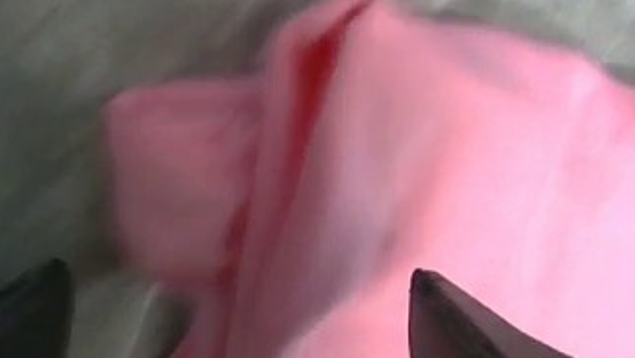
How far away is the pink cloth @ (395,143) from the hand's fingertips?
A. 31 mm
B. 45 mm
B
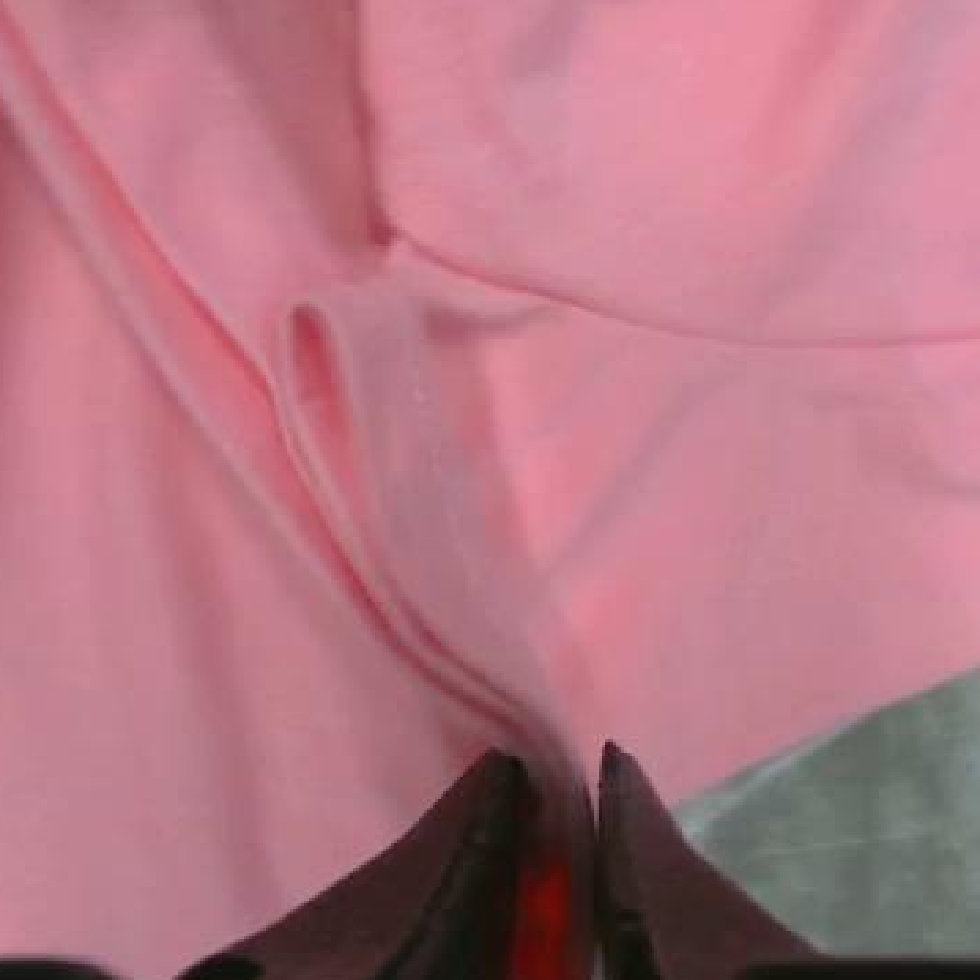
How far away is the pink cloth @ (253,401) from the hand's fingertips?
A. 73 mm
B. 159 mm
A
